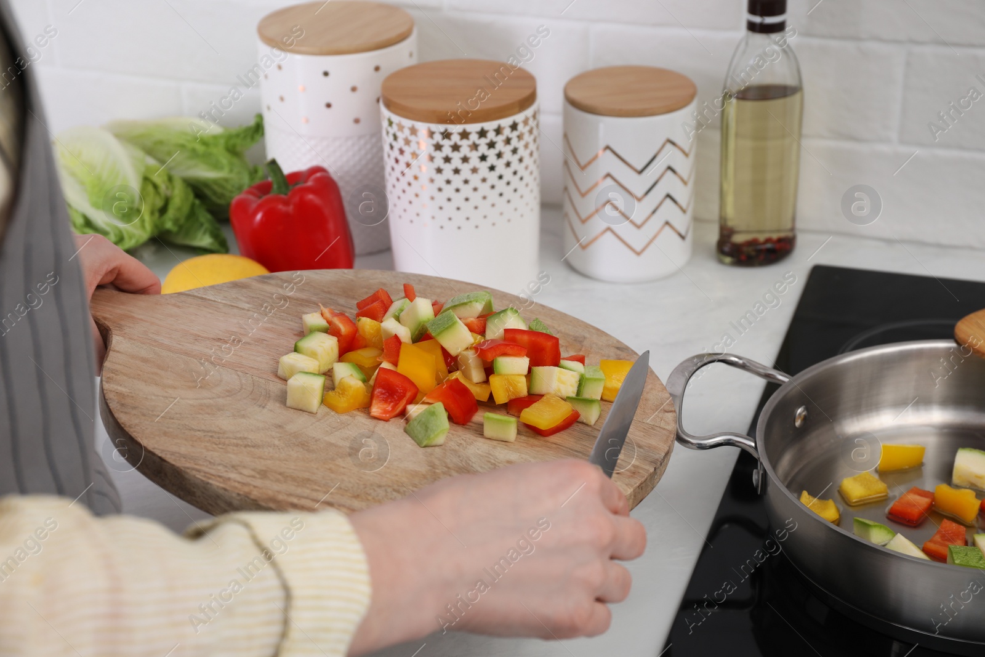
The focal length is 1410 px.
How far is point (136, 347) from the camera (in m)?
0.813
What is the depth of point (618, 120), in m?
0.927
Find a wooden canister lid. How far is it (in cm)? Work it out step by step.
Position in the image: (459, 90)
Edge pixels: (380, 95), (536, 88)
Size in the image = √((536 − 380)² + (95 − 88)²) = 156 px
Physical size ≈ 10.2 cm
Distance = focal length × physical size ÷ size in the image = 1410 × 10.2 ÷ 156 = 92.2 cm
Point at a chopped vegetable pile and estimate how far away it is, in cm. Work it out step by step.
Position in the image: (446, 366)
Edge pixels: (285, 354), (620, 384)
Size in the image = √((620 − 285)² + (384 − 354)²) = 336 px
Physical size ≈ 18.7 cm
Distance = focal length × physical size ÷ size in the image = 1410 × 18.7 ÷ 336 = 78.5 cm
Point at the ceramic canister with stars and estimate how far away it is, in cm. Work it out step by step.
Position in the image: (463, 172)
Edge pixels: (449, 61), (479, 284)
Size in the image = √((479 − 449)² + (284 − 61)²) = 225 px
Physical size ≈ 14.9 cm
Distance = focal length × physical size ÷ size in the image = 1410 × 14.9 ÷ 225 = 93.4 cm
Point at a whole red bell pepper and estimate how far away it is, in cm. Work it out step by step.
Position in the image: (293, 221)
Edge pixels: (231, 203), (352, 238)
Size in the image = √((352 − 231)² + (238 − 203)²) = 126 px
Physical size ≈ 9.0 cm
Distance = focal length × physical size ÷ size in the image = 1410 × 9.0 ÷ 126 = 100.7 cm
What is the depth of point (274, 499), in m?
0.711
